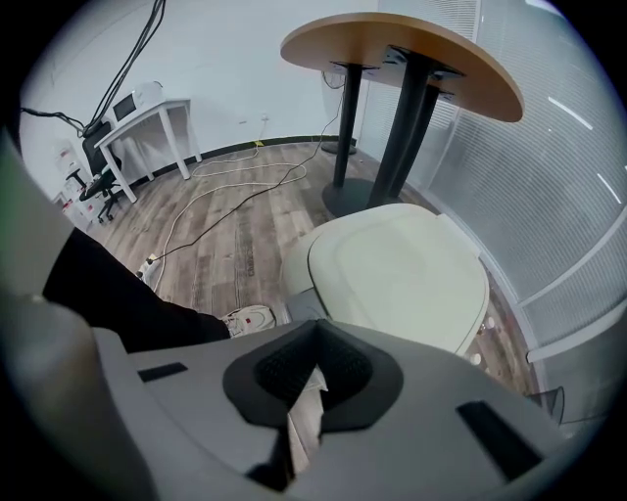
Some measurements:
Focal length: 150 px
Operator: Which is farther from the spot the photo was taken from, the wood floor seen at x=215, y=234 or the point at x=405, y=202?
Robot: Measured from the camera, the farther of the wood floor seen at x=215, y=234 and the point at x=405, y=202 is the point at x=405, y=202.
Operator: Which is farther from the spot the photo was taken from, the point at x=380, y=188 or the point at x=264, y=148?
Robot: Measured from the camera, the farther of the point at x=380, y=188 and the point at x=264, y=148 is the point at x=264, y=148.
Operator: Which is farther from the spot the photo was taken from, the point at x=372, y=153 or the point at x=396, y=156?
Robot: Measured from the camera, the farther of the point at x=372, y=153 and the point at x=396, y=156 is the point at x=372, y=153.
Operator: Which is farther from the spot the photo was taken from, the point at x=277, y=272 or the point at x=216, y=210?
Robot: Measured from the camera, the farther of the point at x=277, y=272 and the point at x=216, y=210 is the point at x=216, y=210.
